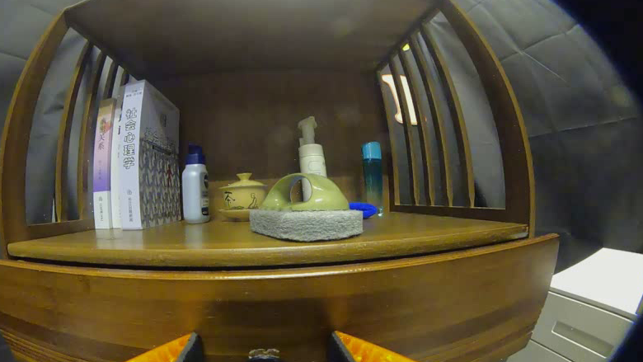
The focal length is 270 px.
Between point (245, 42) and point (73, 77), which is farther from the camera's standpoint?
point (245, 42)

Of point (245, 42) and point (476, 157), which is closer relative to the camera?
point (245, 42)

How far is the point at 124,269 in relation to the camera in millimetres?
136

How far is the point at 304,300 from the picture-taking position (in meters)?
0.14

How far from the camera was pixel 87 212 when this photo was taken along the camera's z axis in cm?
27.3

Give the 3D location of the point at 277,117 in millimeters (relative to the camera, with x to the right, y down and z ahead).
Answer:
(-85, -152, 540)

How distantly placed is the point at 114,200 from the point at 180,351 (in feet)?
0.98

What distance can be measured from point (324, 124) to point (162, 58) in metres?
0.36

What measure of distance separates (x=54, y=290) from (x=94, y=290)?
44 millimetres

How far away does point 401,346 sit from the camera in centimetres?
15.0

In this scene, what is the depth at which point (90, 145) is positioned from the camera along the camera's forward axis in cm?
28.9

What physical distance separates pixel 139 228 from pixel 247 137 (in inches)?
12.05

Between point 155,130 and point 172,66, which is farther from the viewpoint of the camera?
point 172,66

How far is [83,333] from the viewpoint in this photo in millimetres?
104

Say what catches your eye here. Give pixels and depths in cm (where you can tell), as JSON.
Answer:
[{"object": "closed drawer", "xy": [263, 312], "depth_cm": 13.5}, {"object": "countertop", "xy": [189, 244]}, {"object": "pump bottle", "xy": [311, 148], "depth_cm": 46.5}, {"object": "lidded jar", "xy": [243, 195], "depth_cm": 38.7}, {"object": "sponge", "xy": [306, 223], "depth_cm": 18.7}, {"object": "white bottle", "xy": [195, 188], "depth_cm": 36.6}]

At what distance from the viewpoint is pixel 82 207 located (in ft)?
0.86

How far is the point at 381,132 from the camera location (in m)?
0.58

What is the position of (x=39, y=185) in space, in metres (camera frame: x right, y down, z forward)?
(-0.834, -0.037, 0.479)
